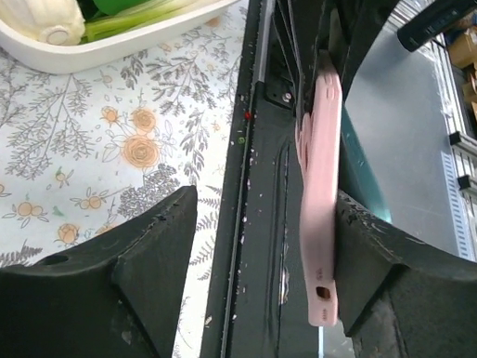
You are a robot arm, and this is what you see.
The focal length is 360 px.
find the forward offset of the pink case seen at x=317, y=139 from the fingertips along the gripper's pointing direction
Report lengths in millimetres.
~17 mm

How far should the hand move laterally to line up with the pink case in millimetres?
right: 23 mm

